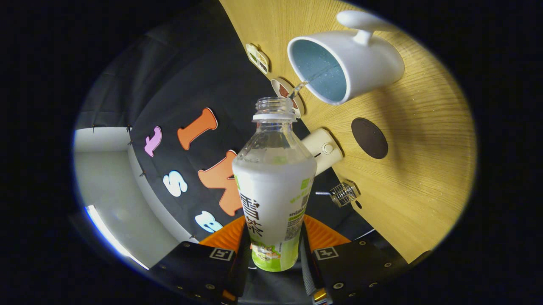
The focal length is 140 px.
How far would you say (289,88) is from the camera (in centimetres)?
42.0

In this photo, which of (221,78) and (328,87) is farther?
(221,78)

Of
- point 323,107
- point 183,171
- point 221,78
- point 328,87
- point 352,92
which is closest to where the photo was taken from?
point 352,92

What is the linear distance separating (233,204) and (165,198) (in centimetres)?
68.9

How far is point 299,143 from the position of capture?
0.093 m

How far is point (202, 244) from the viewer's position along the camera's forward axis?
0.069m

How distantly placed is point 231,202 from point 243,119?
532mm

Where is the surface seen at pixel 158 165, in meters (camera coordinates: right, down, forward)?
(-0.887, 0.070, 0.783)

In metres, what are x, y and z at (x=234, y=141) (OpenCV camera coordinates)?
(-0.204, -0.095, 0.688)

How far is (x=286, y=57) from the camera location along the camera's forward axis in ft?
0.955

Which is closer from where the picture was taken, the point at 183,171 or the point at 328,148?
the point at 328,148

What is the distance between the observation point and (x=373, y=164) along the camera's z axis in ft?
0.918

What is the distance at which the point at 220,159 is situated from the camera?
70.9 cm

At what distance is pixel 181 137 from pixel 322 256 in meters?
0.921

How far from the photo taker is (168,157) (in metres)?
0.753

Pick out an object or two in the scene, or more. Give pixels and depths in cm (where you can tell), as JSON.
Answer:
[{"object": "clear plastic bottle", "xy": [275, 186]}, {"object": "white mug", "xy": [352, 63]}, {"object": "wooden table", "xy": [424, 161]}, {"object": "round button", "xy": [327, 148], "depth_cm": 38.2}, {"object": "dark round coaster", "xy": [369, 138], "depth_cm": 23.7}]

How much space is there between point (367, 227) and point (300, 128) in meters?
0.931

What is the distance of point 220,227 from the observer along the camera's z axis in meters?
0.805
